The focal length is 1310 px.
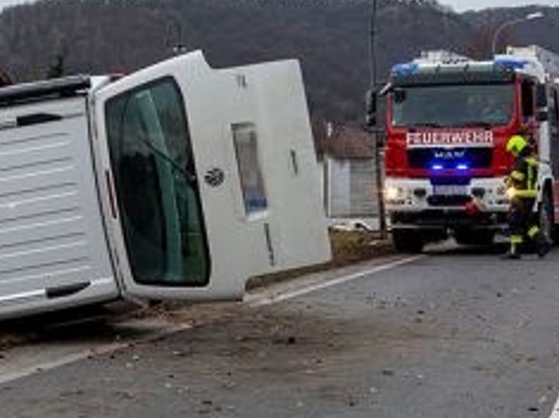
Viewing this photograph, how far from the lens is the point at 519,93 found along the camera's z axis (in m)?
20.7

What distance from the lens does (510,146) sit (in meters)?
19.8

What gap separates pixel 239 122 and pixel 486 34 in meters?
40.2

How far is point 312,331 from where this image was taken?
11.7m

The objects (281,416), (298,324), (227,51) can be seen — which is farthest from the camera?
(227,51)

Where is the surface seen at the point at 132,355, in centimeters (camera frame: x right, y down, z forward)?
(-116, 116, 1031)

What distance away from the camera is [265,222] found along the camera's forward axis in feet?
36.0

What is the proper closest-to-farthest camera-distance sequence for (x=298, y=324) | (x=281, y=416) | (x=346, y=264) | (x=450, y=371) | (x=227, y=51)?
(x=281, y=416), (x=450, y=371), (x=298, y=324), (x=346, y=264), (x=227, y=51)

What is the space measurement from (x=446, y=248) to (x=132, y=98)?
14.2 meters

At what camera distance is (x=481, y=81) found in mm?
20834

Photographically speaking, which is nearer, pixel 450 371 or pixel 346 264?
pixel 450 371

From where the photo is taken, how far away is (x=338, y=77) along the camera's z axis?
206ft

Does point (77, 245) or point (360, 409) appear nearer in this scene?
point (360, 409)

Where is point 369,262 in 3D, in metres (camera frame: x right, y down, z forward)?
(1.40, 0.84, 20.79)

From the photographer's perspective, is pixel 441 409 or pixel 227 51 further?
pixel 227 51

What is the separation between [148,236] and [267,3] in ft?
165

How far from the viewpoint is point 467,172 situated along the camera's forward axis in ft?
67.4

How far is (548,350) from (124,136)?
12.1 feet

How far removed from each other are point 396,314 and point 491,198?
316 inches

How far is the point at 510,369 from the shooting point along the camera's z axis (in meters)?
9.38

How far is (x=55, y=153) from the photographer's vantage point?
34.5 ft

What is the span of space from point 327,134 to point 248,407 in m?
67.2

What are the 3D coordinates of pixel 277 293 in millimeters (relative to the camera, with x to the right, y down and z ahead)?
(-33, 992, 15486)
